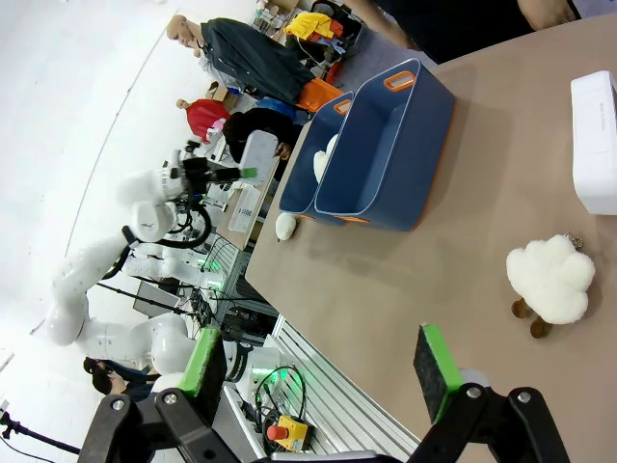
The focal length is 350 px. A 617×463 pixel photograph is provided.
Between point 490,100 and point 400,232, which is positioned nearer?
point 490,100

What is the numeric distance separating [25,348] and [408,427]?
511.2 cm

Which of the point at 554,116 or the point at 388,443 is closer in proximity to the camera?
the point at 554,116

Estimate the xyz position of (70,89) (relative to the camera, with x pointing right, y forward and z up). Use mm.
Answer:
(-3071, 3460, 1921)

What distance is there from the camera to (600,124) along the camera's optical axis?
8.56 inches

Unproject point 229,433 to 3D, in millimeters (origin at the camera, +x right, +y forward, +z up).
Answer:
(-273, 1055, -674)

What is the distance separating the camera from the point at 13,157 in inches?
127.29

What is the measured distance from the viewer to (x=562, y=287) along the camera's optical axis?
251mm

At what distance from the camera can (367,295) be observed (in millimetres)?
564

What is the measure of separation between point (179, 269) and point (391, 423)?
5.650 ft

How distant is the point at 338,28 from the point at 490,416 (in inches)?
142.05

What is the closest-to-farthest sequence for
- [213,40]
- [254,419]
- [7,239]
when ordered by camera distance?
[254,419] → [213,40] → [7,239]

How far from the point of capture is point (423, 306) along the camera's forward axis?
0.447m

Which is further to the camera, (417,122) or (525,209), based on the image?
(417,122)

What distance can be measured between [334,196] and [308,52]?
286.7 cm

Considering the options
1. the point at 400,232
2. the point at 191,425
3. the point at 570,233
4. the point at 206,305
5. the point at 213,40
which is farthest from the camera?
the point at 206,305

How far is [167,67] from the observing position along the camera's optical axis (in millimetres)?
4044

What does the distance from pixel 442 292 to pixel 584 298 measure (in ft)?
0.673

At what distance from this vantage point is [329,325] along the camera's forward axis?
63.5 cm

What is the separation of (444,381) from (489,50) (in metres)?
0.588

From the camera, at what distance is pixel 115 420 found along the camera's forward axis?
7.9 centimetres

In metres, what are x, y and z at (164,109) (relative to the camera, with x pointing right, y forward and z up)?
(-1.920, 4.145, 1.708)

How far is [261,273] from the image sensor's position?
105.3cm
